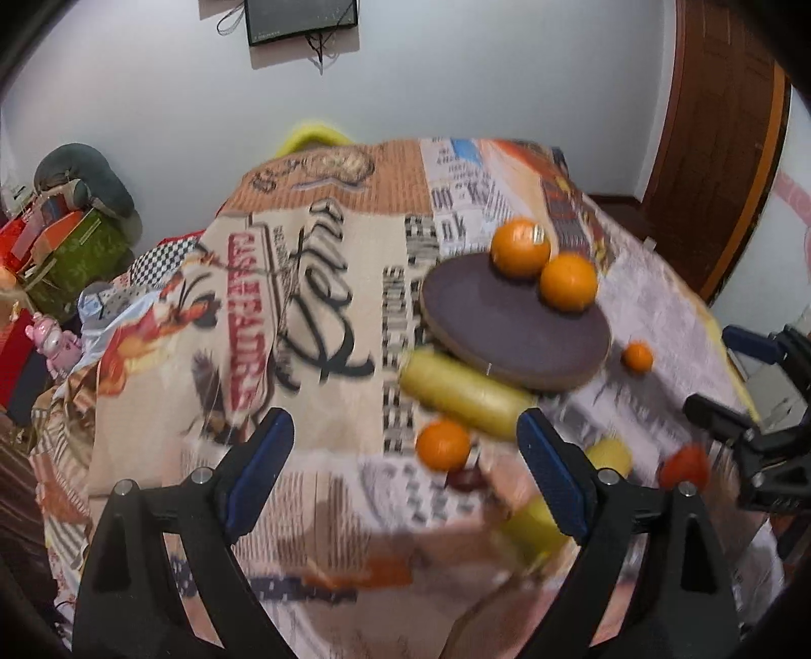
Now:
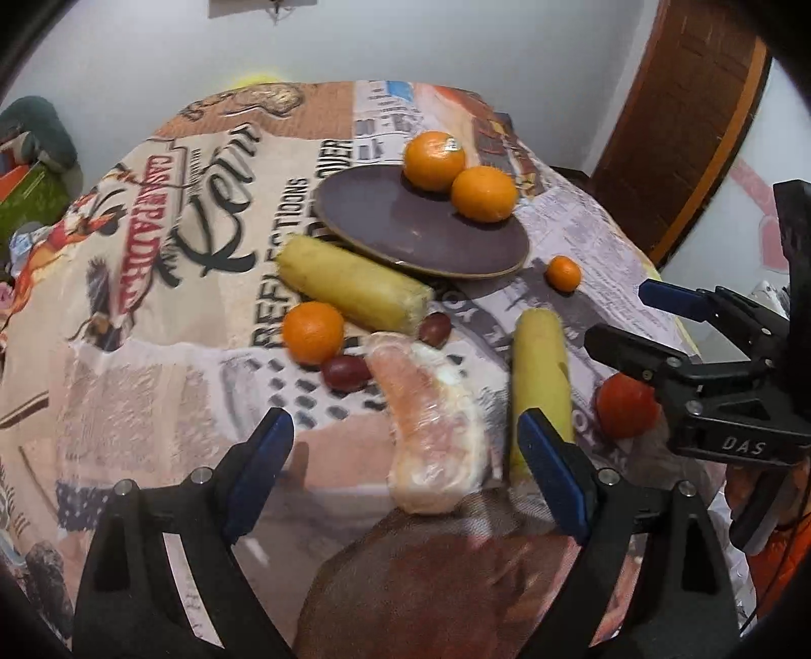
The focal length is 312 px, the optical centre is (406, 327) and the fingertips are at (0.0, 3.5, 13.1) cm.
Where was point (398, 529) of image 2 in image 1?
[514, 588]
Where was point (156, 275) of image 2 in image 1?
[274, 380]
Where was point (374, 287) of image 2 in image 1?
[492, 404]
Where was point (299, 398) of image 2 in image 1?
[433, 498]
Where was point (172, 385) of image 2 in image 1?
[319, 492]
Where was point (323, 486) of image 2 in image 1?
[456, 564]
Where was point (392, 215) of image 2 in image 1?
[491, 315]
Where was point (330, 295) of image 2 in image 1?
[453, 410]
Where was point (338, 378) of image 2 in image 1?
[466, 483]
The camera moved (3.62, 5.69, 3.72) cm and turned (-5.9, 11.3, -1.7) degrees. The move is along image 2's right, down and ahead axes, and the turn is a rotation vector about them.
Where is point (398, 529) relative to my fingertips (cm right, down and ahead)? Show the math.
In image 1: (514, 588)
Lens distortion: too large to triangulate
Depth by eye ≈ 12.2 cm
Right of the camera ≈ -0.4 cm
Down from the camera ≈ 9.3 cm
From the fingertips = (right, down, depth) - fingertips = (-0.4, 9.3, 12.2) - (0.0, 3.5, 13.1) = (-0.4, 5.8, -0.9) cm
Would closing now pinch that exact spot? no
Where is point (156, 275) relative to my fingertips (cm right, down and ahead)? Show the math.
In image 1: (274, 380)
Lens distortion: too large to triangulate
Depth by eye ≈ 17.6 cm
Right of the camera ≈ -18.8 cm
Down from the camera ≈ -3.9 cm
From the fingertips = (right, down, depth) - fingertips = (-18.8, -3.9, 17.6) - (0.0, 3.5, 13.1) = (-18.8, -7.4, 4.5) cm
Would closing now pinch that exact spot? no
